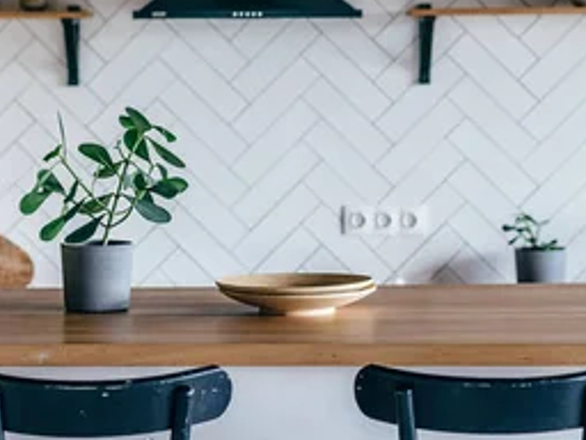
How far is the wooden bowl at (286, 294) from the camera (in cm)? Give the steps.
Opposite edges: (216, 286), (377, 286)
Actual size ≈ 32.7 cm
Size in pixels = 377 − 216 = 161 px
Focal length ≈ 1720 px
Distance = focal length × actual size ÷ size in pixels = 1720 × 32.7 ÷ 161 = 349.3 cm
